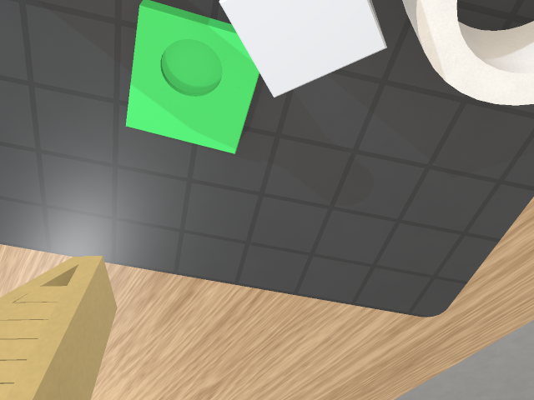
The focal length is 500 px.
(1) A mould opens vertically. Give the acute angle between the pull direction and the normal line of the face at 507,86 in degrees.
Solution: 0
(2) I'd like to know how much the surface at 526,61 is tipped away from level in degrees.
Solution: 90
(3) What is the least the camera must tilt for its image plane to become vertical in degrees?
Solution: 49
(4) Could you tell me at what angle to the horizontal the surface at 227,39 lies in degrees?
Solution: 0
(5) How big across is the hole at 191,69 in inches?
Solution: 1.3
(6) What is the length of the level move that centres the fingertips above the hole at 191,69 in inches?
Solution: 3.3
